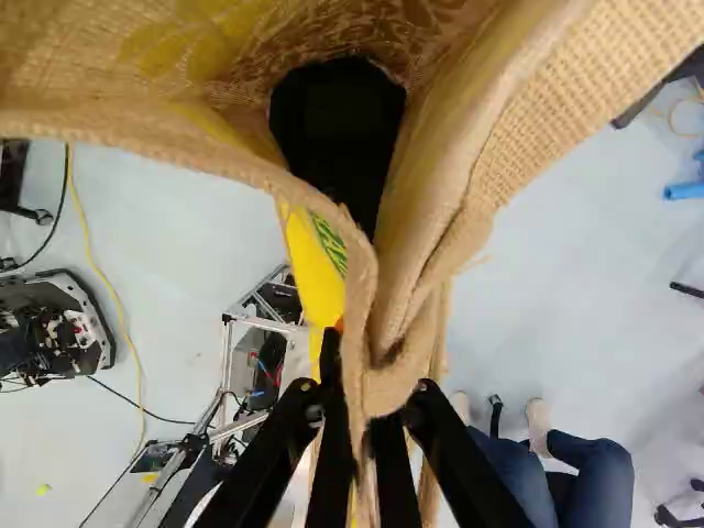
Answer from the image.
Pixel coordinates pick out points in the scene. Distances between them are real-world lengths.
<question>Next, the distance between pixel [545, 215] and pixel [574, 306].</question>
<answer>Approximately 47.8 cm</answer>
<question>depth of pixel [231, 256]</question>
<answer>Approximately 117.7 cm</answer>
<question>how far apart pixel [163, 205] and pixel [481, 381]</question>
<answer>Approximately 171.1 cm</answer>
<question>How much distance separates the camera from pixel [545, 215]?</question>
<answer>Approximately 109.7 cm</answer>
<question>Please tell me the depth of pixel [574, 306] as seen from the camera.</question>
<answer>Approximately 122.3 cm</answer>
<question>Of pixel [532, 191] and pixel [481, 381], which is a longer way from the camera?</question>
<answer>Pixel [481, 381]</answer>
